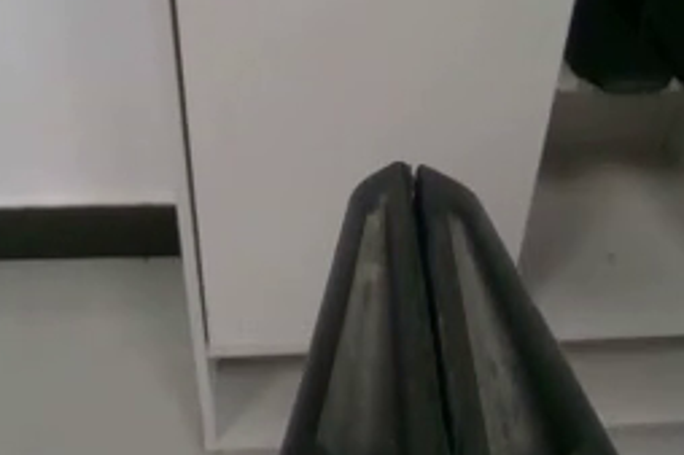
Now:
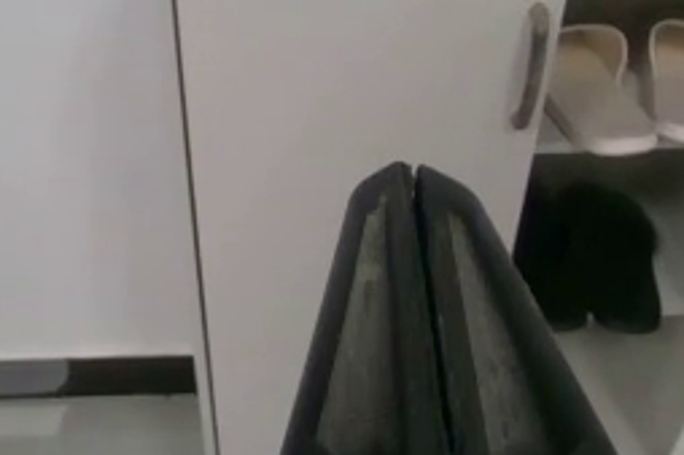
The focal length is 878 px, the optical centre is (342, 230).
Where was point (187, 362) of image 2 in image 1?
[169, 212]
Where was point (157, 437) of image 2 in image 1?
[137, 302]
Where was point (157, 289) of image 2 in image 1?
[137, 114]
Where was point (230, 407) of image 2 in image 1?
[223, 178]
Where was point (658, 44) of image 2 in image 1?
out of view
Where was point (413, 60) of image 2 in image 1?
out of view
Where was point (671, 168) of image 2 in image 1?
out of view
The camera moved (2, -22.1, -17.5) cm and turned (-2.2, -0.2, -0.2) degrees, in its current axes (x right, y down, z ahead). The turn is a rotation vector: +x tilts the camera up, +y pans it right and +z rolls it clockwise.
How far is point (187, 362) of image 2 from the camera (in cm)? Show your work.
Same point in image 1: (169, 212)
Lens distortion: small
Corrected for the turn = (169, 212) rotated by (2.2, 0.2, 0.2) degrees = (172, 178)
Parallax in y = 178 - 362 = -184 px
Pixels from centre = 178 - 230 = -52 px
Depth = (focal length * move down - pixels from centre * move ahead) / parallax = (878 * (-22.1) - (-52) * (-17.5)) / (-184) = (-19403.8 - 910) / (-184) = -20313.8 / (-184) = 110.4 cm
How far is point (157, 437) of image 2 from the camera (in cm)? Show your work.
Same point in image 1: (137, 302)
Lens distortion: small
Corrected for the turn = (137, 302) rotated by (2.2, 0.2, 0.2) degrees = (141, 267)
Parallax in y = 267 - 437 = -170 px
Pixels from centre = 267 - 230 = 37 px
Depth = (focal length * move down - pixels from centre * move ahead) / parallax = (878 * (-22.1) - 37 * (-17.5)) / (-170) = (-19403.8 - (-647.5)) / (-170) = -18756.3 / (-170) = 110.3 cm
